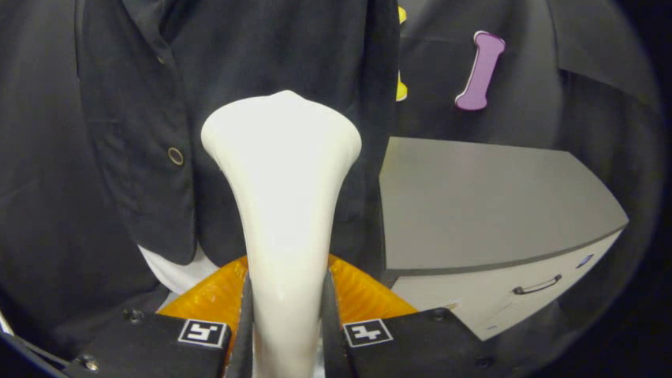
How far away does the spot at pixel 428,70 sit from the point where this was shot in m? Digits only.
0.576

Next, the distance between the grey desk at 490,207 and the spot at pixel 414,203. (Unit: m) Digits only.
0.104

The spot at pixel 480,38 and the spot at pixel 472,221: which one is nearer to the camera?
spot at pixel 472,221

